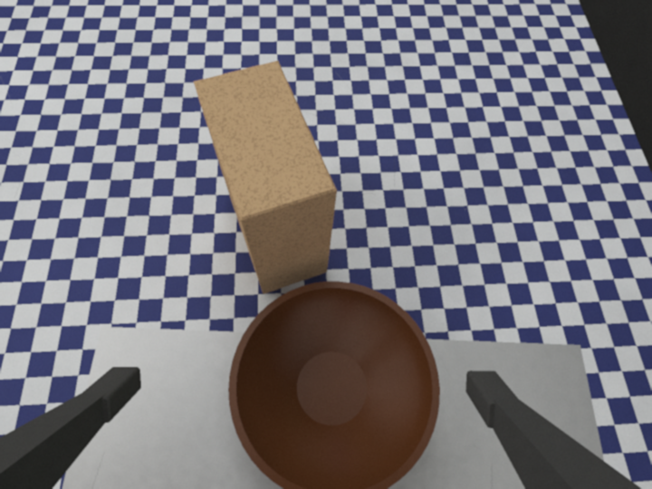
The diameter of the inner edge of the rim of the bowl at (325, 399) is 3.4 inches.
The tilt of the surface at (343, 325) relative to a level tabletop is 41°.
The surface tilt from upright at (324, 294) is 34°.
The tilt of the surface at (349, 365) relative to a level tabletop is 0°.
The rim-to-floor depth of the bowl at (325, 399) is 1.0 inches.
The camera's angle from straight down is 24°.
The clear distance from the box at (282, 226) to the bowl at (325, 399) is 0.5 inches.
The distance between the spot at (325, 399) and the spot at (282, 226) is 3.6 inches.
